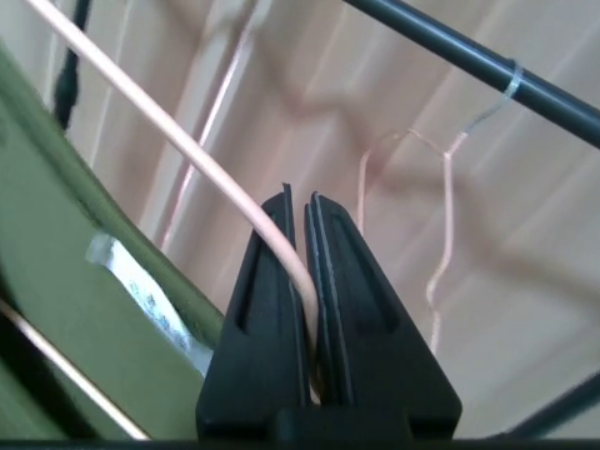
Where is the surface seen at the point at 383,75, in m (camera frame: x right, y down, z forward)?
(0.104, -0.189, 0.521)

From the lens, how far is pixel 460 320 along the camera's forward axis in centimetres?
63.7

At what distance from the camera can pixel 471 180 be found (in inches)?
21.66

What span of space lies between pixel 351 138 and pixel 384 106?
0.06 meters

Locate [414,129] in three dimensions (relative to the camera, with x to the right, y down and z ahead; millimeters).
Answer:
(147, -124, 537)

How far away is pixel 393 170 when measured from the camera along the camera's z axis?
567 millimetres

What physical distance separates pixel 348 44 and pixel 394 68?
69mm

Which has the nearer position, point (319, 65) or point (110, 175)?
point (319, 65)

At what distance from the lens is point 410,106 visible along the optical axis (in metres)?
0.52

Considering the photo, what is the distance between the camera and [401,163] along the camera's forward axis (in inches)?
22.00

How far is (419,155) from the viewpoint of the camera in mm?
551

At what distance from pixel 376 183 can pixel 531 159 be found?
18.9 centimetres

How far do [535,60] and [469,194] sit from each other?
17.2 cm

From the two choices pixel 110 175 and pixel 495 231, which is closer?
pixel 495 231

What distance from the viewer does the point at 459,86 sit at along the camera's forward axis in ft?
1.67

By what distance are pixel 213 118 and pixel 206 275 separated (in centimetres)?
32.7

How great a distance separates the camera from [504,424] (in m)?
0.71

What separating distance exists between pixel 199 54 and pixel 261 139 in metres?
0.15

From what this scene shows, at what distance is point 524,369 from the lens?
0.65 meters

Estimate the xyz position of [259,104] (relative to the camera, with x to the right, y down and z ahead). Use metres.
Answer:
(-0.060, -0.177, 0.593)
